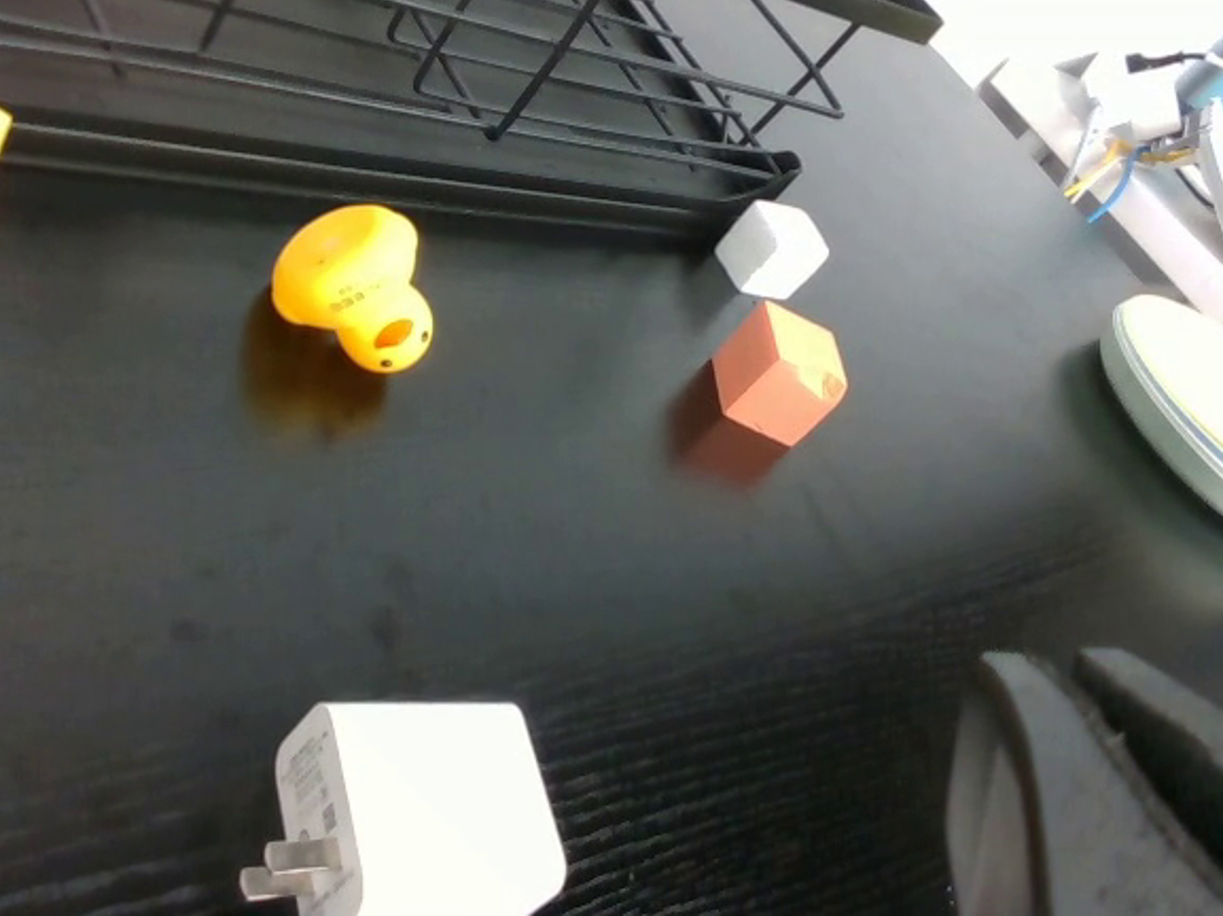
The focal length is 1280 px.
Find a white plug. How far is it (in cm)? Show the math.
Location: (410, 808)
Opposite edges: (280, 808), (552, 808)
Apparent size = 552 - 280 = 272 px
Real size: about 6.0 cm
Distance from the camera = focal length * real size / apparent size = 1280 * 6.0 / 272 = 28.2 cm
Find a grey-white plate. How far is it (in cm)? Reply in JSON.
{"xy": [1188, 397], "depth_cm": 75.3}
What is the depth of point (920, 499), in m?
0.553
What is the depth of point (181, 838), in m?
0.271
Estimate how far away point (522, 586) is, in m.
0.378
